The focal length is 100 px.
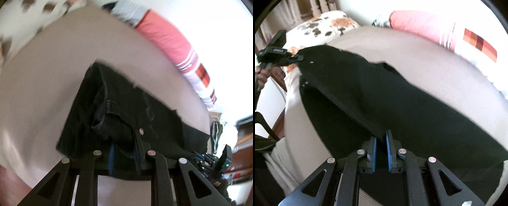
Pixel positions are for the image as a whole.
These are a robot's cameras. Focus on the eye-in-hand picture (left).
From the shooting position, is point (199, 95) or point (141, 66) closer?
point (141, 66)

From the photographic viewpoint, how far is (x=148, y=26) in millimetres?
376

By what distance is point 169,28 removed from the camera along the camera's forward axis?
37.3 cm

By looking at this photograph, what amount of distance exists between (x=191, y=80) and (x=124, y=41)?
47.6 centimetres

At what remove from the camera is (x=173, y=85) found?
0.41 m

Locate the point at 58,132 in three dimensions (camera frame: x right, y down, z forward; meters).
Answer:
(-0.105, 0.045, 0.132)

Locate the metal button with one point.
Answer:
(141,131)

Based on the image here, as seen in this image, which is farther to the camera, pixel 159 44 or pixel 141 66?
pixel 159 44

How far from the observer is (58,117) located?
139 millimetres

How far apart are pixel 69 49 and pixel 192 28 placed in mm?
572

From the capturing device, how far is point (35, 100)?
0.12m

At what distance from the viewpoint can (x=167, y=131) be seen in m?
0.27

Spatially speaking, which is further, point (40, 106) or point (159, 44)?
point (159, 44)

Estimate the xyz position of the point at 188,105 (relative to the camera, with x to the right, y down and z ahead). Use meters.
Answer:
(0.315, 0.011, 0.464)

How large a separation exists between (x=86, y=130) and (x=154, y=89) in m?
0.24

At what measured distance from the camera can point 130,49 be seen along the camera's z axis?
0.30 m

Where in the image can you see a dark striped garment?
[215, 134]

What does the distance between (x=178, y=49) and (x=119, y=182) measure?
56.8 cm

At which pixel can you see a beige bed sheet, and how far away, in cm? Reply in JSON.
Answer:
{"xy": [38, 84], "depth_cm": 12.9}

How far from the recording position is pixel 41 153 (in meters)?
0.10
